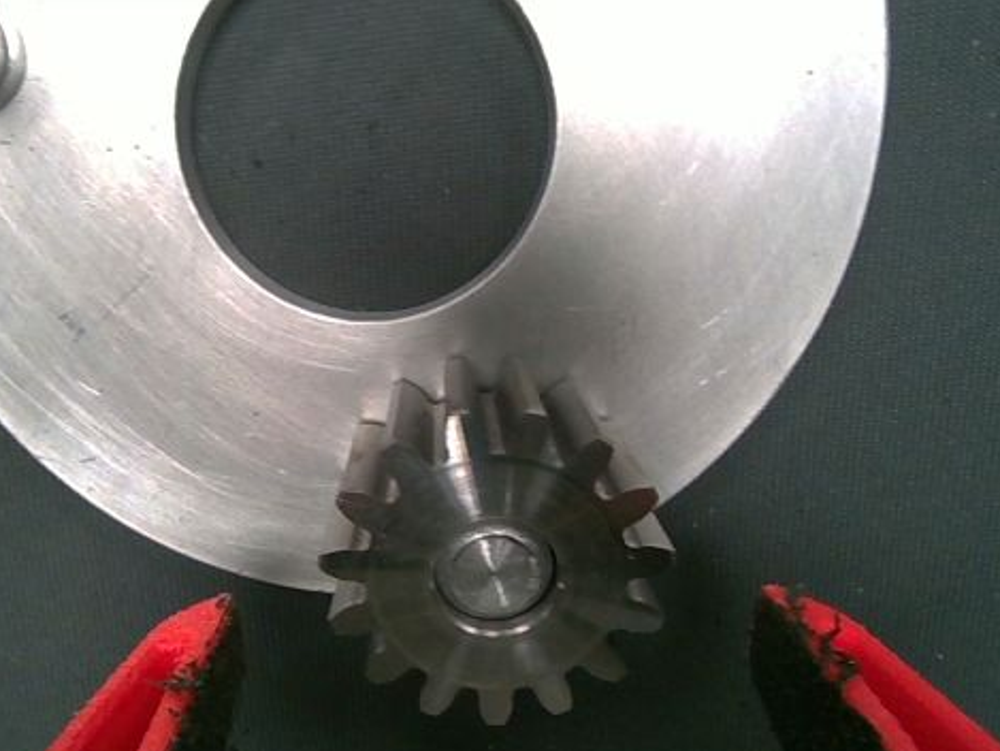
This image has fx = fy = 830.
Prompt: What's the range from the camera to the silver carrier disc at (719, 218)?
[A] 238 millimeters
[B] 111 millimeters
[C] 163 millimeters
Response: [B] 111 millimeters

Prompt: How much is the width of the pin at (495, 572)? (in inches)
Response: 0.6 inches

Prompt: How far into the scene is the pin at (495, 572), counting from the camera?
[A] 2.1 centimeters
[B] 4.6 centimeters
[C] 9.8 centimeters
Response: [C] 9.8 centimeters

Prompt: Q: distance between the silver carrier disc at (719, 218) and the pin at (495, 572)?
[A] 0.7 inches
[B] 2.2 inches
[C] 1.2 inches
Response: [B] 2.2 inches

